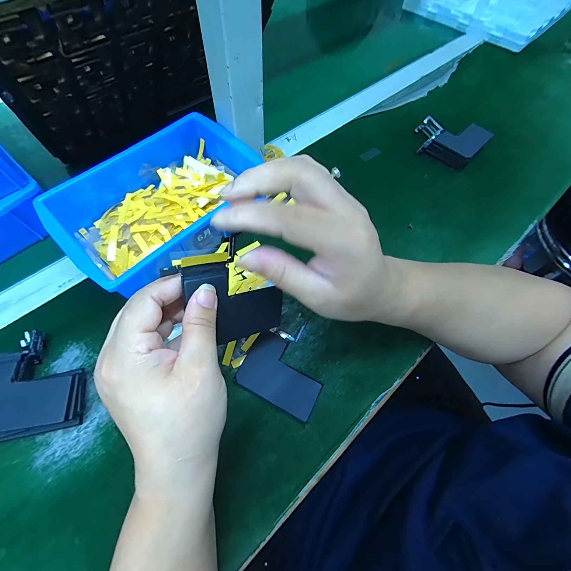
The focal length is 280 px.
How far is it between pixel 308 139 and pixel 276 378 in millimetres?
348

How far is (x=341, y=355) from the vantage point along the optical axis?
0.274 meters

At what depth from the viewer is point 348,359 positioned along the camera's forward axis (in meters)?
0.272

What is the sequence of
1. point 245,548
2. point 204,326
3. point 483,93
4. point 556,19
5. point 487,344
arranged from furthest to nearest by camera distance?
1. point 556,19
2. point 483,93
3. point 487,344
4. point 245,548
5. point 204,326

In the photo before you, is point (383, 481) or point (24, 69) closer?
point (24, 69)

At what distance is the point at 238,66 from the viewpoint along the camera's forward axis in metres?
0.253

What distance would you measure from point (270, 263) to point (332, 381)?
0.513ft

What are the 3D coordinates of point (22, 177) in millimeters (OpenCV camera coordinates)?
(-256, -105, 268)

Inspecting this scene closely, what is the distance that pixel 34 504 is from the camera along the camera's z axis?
21.2 centimetres

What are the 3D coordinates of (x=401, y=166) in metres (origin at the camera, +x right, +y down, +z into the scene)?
(0.167, -0.170, 0.395)

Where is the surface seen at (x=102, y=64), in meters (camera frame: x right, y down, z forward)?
(-0.177, -0.214, 0.266)

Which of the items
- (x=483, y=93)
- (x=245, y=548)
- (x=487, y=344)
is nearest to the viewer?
(x=245, y=548)

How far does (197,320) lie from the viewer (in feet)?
0.540

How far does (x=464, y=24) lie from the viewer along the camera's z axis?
601 millimetres

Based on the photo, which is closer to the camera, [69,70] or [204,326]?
[204,326]

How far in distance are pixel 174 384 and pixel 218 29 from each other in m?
0.277

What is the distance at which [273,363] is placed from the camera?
0.264 metres

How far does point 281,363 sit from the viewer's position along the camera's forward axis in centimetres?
26.4

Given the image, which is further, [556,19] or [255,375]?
[556,19]

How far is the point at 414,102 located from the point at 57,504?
2.208 ft

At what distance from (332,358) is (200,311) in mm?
154

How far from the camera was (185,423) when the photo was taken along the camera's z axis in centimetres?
13.9
